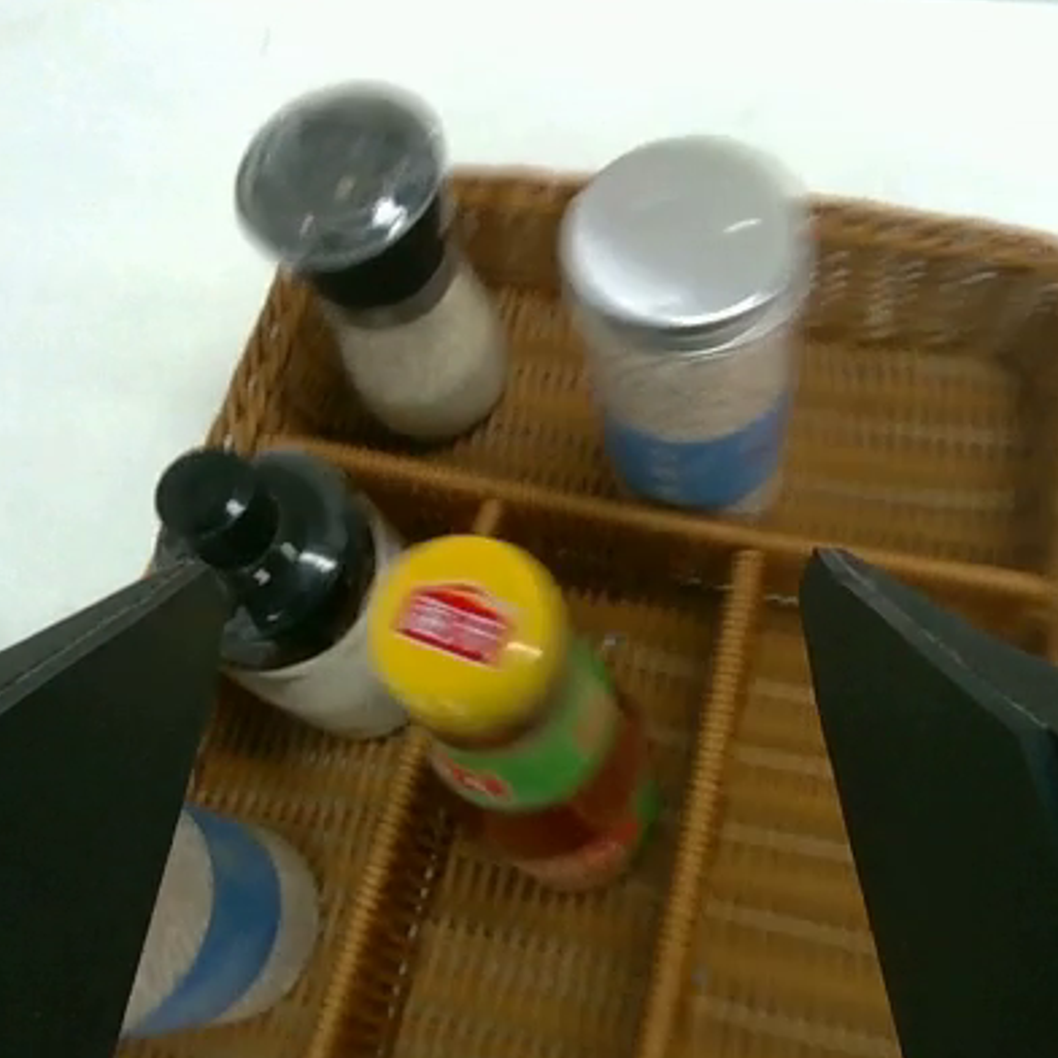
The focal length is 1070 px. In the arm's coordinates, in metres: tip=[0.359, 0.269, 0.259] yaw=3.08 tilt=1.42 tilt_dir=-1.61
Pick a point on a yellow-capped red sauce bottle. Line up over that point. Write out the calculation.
Yellow-capped red sauce bottle: pixel (487, 651)
Spot straight below the gripper: (591, 737)
Offset right in the picture ≈ -0.012 m
Offset up in the picture ≈ 0.006 m
Picture right, in the arm's axes = (cos(yaw), sin(yaw)) = (cos(3.08), sin(3.08)) = (-0.998, 0.062)
Picture up, in the arm's axes = (-sin(yaw), cos(yaw)) = (-0.062, -0.998)
Move = offset right × picture right + offset up × picture up = -0.012 × (-0.998, 0.062) + 0.006 × (-0.062, -0.998) = (0.012, -0.007) m
Goal = tip + move = (0.359, 0.269) + (0.012, -0.007) = (0.371, 0.262) m
Distance to move = √(0.012² + (-0.007)²) = 0.014 m
Lined up before the move (within 0.02 m)? 0.014 < 0.02, so yes
